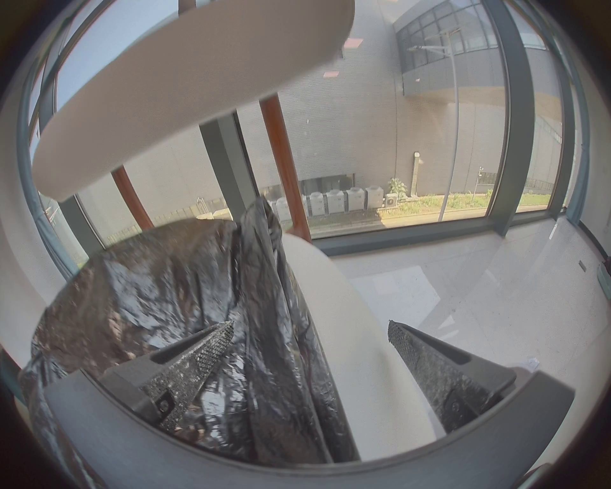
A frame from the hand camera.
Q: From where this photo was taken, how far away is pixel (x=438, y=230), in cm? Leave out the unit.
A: 74.0
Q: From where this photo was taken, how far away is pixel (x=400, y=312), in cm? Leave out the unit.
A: 53.4
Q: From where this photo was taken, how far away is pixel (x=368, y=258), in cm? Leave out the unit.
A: 78.5
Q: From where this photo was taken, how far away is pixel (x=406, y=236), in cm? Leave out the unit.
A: 75.6
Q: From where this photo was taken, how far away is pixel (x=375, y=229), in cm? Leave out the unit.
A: 81.8
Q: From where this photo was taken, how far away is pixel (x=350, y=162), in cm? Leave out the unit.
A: 62.6
